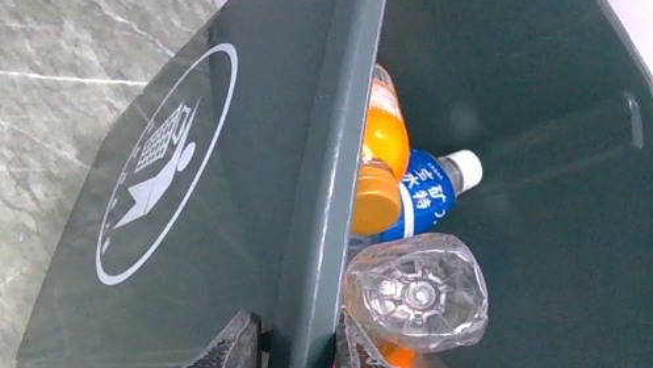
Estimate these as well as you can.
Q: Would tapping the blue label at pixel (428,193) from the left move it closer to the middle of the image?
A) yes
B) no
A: B
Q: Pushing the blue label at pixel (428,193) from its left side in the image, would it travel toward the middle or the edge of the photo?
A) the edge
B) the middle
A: A
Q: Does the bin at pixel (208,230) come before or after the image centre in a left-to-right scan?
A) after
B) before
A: B
